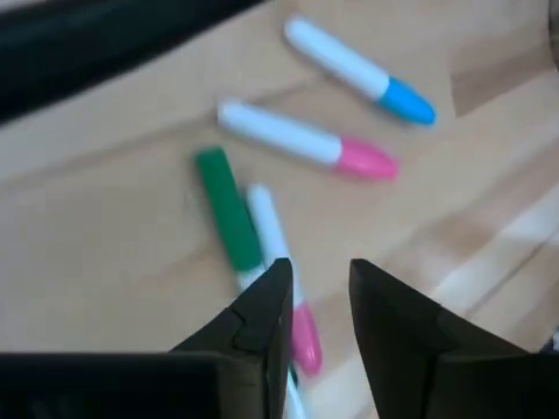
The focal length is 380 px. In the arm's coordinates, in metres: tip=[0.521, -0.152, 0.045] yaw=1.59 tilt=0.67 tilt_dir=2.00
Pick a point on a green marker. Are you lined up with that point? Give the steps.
Green marker: pixel (227, 212)
Where the gripper would land if it went straight down: (256, 256)
Gap right in the picture ≈ -0.011 m
Gap up in the picture ≈ 0.017 m
Picture right, in the arm's axes = (cos(yaw), sin(yaw)) = (cos(1.59), sin(1.59)) = (-0.019, 1.000)
Picture up, in the arm's axes = (-sin(yaw), cos(yaw)) = (-1.000, -0.019)
Move = gap right × picture right + gap up × picture up = -0.011 × (-0.019, 1.000) + 0.017 × (-1.000, -0.019) = (-0.017, -0.011) m
New position = tip + move = (0.521, -0.152) + (-0.017, -0.011) = (0.504, -0.163) m
Distance to move = √((-0.017)² + (-0.011)²) = 0.02025 m
Lined up (within 0.02 m)? 0.02025 ≥ 0.02, so no
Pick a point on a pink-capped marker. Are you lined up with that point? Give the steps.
Pink-capped marker: pixel (302, 333)
Where the gripper would land if it went straight down: (256, 256)
Gap right in the picture ≈ 0.022 m
Gap up in the picture ≈ -0.035 m
Picture right, in the arm's axes = (cos(yaw), sin(yaw)) = (cos(1.59), sin(1.59)) = (-0.019, 1.000)
Picture up, in the arm's axes = (-sin(yaw), cos(yaw)) = (-1.000, -0.019)
Move = gap right × picture right + gap up × picture up = 0.022 × (-0.019, 1.000) + (-0.035) × (-1.000, -0.019) = (0.035, 0.023) m
New position = tip + move = (0.521, -0.152) + (0.035, 0.023) = (0.556, -0.129) m
Distance to move = √(0.035² + 0.023²) = 0.042 m
Lined up (within 0.02 m)? 0.042 ≥ 0.02, so no
